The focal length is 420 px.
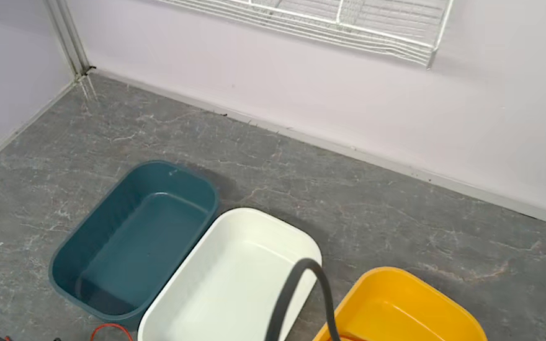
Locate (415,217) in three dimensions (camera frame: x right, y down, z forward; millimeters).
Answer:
(226, 73, 677)

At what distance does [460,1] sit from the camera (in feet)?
1.896

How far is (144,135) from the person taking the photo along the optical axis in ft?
2.649

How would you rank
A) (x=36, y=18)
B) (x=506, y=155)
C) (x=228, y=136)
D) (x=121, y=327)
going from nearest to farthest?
(x=121, y=327), (x=506, y=155), (x=228, y=136), (x=36, y=18)

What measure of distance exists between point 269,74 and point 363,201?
277 mm

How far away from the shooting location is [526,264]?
621 millimetres

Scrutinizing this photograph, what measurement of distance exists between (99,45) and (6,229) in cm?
44.0

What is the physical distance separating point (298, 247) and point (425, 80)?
313mm

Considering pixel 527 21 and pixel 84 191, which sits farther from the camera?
pixel 84 191

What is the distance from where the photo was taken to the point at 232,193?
71.1cm

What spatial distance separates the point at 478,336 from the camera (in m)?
0.486

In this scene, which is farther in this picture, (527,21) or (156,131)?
(156,131)

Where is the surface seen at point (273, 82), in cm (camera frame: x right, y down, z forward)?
(-0.2, -15.0, 78.8)

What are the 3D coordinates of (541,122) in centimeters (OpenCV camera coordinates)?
(38.5, -6.2, 62.7)

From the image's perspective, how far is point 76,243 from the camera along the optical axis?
1.915 ft

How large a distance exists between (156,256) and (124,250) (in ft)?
0.175

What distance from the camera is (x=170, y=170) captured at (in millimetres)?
668

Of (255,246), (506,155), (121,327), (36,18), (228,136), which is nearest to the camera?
(121,327)

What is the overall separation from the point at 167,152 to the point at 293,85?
0.259 m

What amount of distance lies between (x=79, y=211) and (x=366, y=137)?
0.518 meters

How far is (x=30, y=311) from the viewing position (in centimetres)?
56.8

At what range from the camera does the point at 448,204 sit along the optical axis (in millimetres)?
695

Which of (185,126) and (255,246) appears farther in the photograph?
(185,126)
